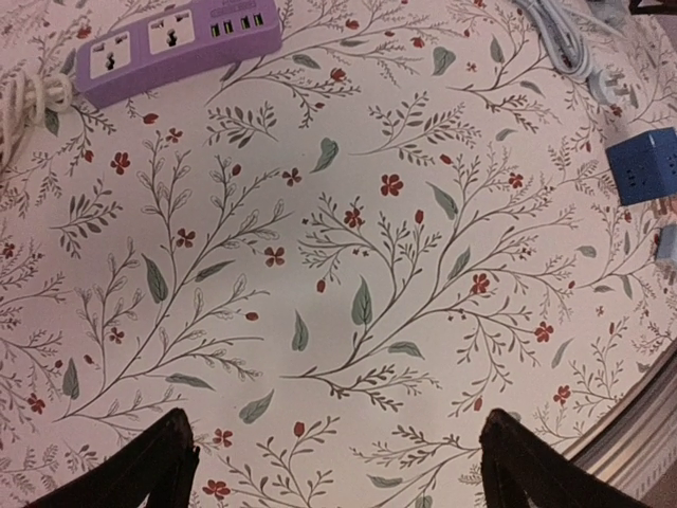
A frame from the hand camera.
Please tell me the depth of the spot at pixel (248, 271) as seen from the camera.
23.1 centimeters
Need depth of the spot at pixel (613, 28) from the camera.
29.6 centimeters
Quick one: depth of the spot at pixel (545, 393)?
24.7 centimeters
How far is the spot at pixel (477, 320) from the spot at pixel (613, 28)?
40.8 centimeters
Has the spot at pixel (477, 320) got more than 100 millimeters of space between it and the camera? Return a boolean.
True
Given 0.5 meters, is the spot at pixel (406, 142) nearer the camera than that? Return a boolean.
True
